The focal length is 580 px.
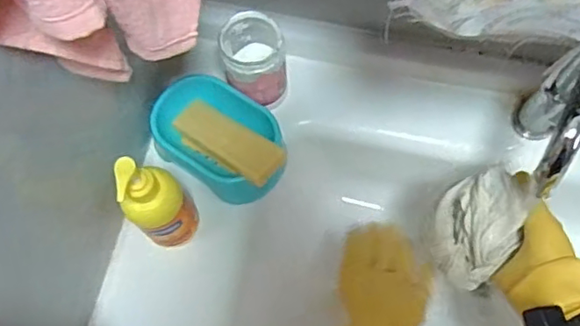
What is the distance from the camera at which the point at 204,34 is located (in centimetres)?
70.9

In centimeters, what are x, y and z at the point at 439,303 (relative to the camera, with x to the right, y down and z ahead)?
(20.3, 19.3, 77.3)

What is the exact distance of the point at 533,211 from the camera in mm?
553

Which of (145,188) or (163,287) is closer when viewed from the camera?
(145,188)

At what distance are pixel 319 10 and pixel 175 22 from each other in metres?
0.365

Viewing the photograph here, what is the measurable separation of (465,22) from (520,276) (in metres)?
0.303

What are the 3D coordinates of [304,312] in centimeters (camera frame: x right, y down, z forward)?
(2.0, 19.5, 73.9)

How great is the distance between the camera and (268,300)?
0.713 metres

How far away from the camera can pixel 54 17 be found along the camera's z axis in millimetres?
345

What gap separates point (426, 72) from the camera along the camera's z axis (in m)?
0.740

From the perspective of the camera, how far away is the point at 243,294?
70.3 cm

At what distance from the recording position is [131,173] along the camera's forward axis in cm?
53.0

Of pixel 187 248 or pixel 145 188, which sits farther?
pixel 187 248

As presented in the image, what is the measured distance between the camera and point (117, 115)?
629mm

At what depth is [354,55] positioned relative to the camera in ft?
2.482

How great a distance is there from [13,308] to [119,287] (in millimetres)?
184

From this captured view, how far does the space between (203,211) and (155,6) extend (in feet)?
1.078

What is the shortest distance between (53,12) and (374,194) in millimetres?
555

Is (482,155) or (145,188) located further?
(482,155)

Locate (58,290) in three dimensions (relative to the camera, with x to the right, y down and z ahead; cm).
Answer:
(-22.3, 12.4, 56.0)

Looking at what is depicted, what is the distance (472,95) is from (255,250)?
1.090ft
